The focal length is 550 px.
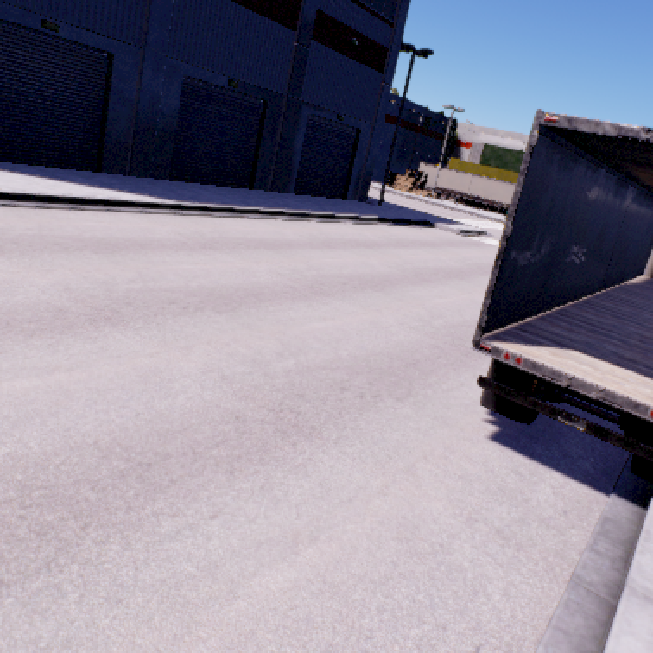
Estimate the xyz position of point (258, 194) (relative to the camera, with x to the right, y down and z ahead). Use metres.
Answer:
(-3.12, -6.40, 26.48)

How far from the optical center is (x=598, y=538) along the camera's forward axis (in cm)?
536

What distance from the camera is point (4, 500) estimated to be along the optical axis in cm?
468

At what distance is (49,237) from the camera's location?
12355 millimetres

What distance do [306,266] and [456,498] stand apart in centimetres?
980

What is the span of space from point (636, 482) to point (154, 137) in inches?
857

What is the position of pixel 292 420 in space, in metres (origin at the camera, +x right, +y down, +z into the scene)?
(-0.36, 1.08, 6.67)

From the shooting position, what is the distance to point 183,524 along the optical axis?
4735mm

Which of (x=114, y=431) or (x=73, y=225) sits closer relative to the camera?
(x=114, y=431)

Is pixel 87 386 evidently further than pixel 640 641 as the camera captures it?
Yes

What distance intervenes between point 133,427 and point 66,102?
18606mm

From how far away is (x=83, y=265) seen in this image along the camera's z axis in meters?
10.9

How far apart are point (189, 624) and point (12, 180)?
52.5 ft

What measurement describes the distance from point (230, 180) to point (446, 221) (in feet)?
47.4

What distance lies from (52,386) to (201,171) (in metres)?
21.1

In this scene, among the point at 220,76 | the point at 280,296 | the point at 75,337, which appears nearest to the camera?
the point at 75,337

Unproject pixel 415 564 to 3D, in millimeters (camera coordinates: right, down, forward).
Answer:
(771, 1965, 4718)

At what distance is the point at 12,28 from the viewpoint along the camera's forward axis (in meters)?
18.4

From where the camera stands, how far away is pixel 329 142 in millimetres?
31788

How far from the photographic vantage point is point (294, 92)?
1087 inches

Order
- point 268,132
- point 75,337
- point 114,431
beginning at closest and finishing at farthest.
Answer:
point 114,431, point 75,337, point 268,132

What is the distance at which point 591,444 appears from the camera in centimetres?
754

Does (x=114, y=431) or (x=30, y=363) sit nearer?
(x=114, y=431)
